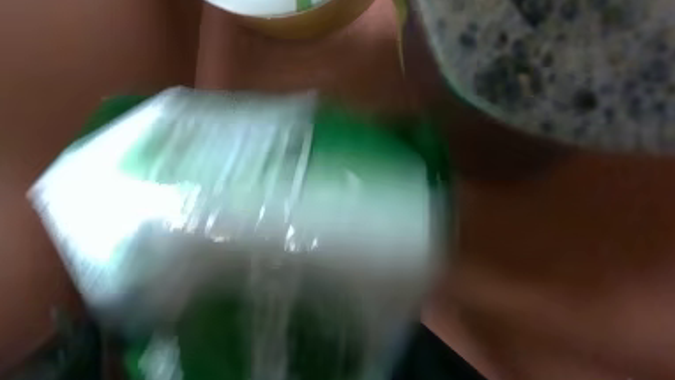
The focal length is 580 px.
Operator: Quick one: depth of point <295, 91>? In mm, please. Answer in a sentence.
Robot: The camera sees point <295, 91> at a depth of 145 mm.
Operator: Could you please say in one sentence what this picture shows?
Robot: A blurry close-up shows a shiny green-and-white packet over a reddish-brown surface, with a speckled grey object and part of a yellowish round item near the top.
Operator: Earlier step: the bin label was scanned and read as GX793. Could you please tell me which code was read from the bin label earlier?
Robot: The bin label was read as GX793.
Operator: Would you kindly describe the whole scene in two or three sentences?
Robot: A glossy green-and-white packet, blurred and reflecting bright light, fills much of the left and centre. Behind it is a reddish-brown surface, with a speckled grey object at the upper right and a partly visible yellowish round item with a white inside at the top. Something dark shows along the bottom edge.
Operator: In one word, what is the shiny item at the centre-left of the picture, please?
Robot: Packet
